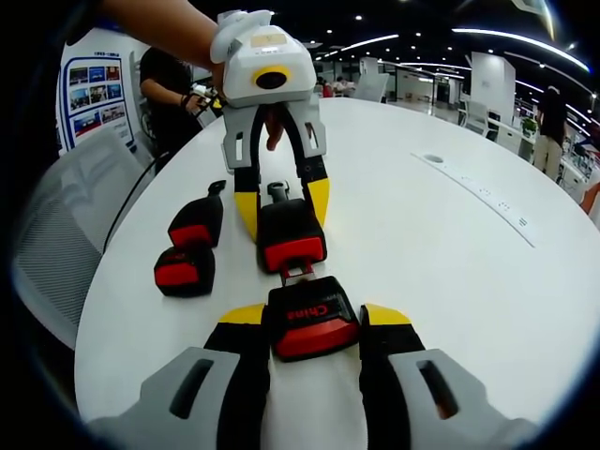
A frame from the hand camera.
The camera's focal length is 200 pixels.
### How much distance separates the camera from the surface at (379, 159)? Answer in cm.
32.7

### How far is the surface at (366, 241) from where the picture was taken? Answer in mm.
176

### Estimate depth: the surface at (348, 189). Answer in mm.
251

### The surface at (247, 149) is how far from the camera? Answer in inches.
6.3

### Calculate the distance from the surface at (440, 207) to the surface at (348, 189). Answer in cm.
12.3

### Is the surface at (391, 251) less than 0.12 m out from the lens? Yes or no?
no

